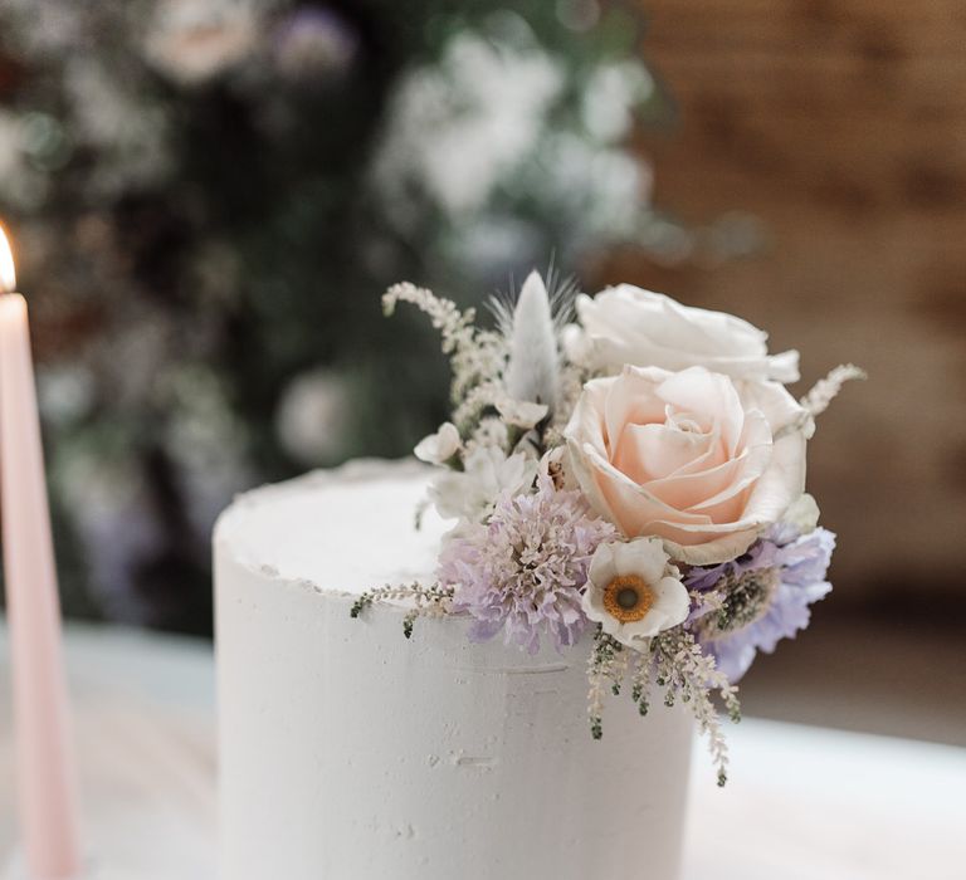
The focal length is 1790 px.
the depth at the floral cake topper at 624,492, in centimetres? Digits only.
46.0
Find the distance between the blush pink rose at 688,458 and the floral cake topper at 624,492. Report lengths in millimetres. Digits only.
19
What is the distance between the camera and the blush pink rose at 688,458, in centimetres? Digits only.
46.3
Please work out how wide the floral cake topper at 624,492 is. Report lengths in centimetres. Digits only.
12.6
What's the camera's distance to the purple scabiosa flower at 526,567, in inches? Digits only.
18.1
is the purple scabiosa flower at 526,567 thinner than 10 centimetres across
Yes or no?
yes
